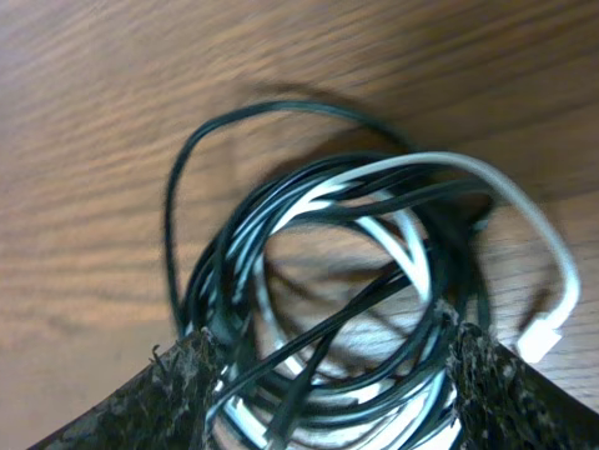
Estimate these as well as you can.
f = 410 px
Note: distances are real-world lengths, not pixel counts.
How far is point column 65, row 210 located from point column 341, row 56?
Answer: Straight line: 0.177 metres.
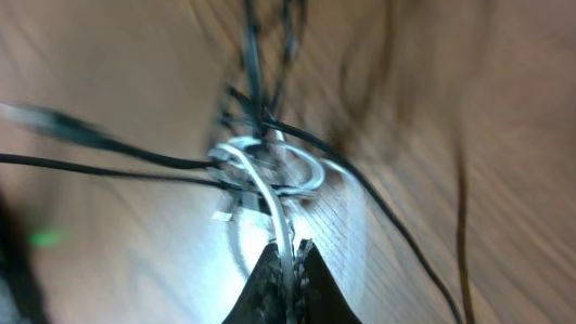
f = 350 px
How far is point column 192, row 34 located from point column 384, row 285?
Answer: Straight line: 0.280 metres.
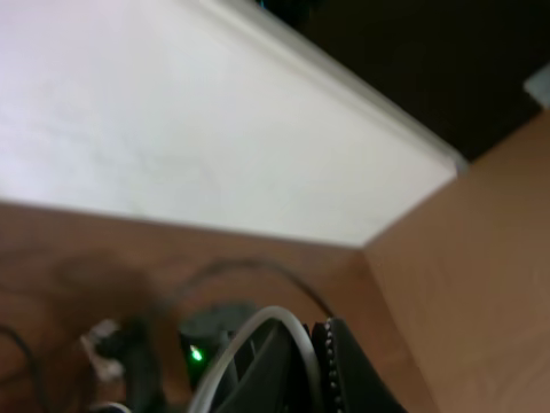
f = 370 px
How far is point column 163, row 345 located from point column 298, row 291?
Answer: Straight line: 0.334 metres.
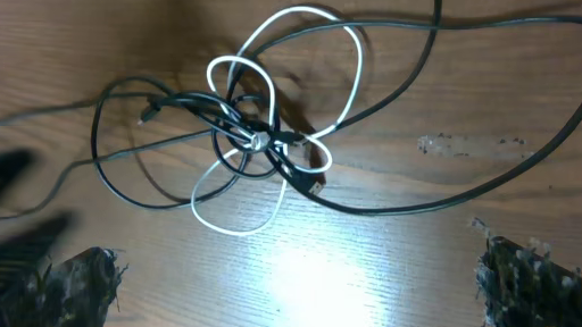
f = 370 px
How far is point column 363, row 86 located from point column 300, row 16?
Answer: Straight line: 0.077 metres.
